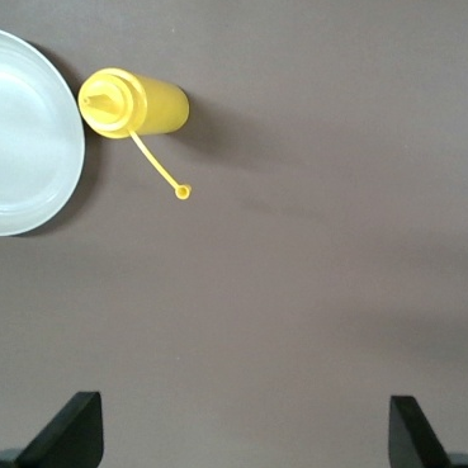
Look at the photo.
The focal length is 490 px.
Question: Say whether the arm needs to shift left or right to align with the yellow squeeze bottle.
Answer: Left

Question: What's the approach distance from the fingertips to the yellow squeeze bottle, in millimeters?
Answer: 182 mm

Question: Tell me whether the hand should shift up or down, as the wrist camera sees it, to point at the yellow squeeze bottle.
Answer: Up

